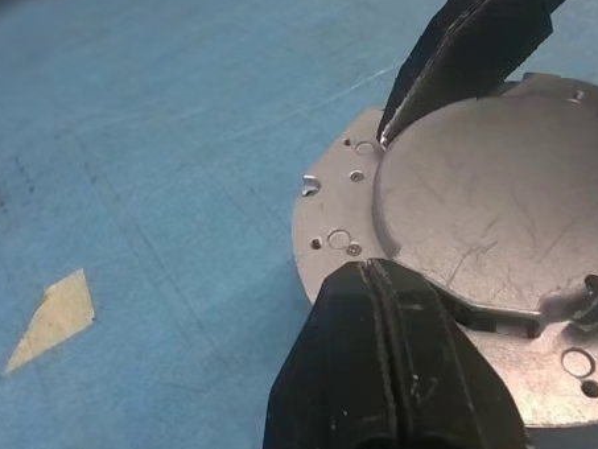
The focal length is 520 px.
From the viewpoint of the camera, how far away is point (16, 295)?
184mm

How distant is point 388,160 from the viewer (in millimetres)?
119

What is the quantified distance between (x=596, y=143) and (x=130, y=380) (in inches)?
5.37

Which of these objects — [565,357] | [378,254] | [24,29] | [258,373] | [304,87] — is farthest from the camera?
[24,29]

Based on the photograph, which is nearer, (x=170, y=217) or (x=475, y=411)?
(x=475, y=411)

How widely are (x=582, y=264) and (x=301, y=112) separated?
0.482 ft

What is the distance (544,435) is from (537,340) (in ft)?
0.053

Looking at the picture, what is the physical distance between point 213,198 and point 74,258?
55mm

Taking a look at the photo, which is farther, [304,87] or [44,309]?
[304,87]

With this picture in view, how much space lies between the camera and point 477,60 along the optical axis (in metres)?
0.126

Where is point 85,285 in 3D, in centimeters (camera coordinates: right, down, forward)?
(-7.4, 2.1, 18.0)

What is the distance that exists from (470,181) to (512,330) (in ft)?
0.111

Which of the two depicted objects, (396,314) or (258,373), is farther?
(258,373)

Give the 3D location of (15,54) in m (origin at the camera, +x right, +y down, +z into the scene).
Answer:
(-0.175, -0.105, 0.319)

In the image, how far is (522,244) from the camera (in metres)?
0.099

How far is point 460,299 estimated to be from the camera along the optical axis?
9.5cm

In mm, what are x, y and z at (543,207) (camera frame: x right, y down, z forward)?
(50, -3, 104)

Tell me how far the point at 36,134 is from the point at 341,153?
0.602 ft

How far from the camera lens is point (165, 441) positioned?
5.38 inches

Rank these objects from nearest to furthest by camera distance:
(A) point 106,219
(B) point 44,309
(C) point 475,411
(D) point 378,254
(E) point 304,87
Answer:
1. (C) point 475,411
2. (D) point 378,254
3. (B) point 44,309
4. (A) point 106,219
5. (E) point 304,87

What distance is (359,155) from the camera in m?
0.133

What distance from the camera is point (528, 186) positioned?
10.7cm

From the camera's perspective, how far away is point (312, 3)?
0.937 ft
